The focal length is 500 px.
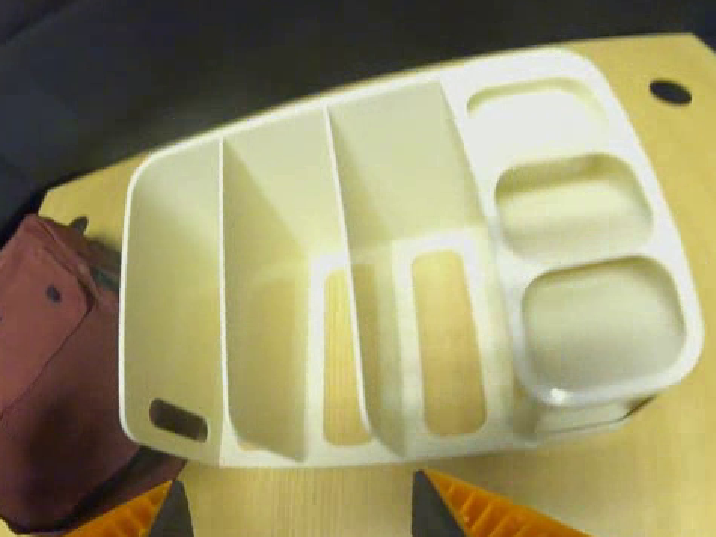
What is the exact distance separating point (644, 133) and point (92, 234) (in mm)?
735

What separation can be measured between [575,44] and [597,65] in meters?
0.060

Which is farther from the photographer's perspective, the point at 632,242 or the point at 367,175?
the point at 367,175

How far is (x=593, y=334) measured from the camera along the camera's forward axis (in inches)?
8.74

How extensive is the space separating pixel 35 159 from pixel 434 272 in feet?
2.076

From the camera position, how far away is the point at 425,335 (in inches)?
16.35

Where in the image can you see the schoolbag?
(30, 382)

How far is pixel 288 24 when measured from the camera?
0.478 metres

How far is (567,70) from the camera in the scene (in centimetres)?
27.3

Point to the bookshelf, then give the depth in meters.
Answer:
(407, 261), 0.455 meters

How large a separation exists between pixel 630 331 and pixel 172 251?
34.4cm

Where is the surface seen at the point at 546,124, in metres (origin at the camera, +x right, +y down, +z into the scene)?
(0.122, -0.102, 0.279)

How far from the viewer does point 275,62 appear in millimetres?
538

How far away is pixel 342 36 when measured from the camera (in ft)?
1.679

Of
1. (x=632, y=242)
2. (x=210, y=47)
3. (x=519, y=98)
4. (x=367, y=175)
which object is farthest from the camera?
(x=210, y=47)

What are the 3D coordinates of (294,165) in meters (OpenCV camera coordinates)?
(-0.046, -0.090, 0.360)

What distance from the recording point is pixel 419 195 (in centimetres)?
40.1

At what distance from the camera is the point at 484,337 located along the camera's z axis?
398mm

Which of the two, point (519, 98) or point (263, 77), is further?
point (263, 77)
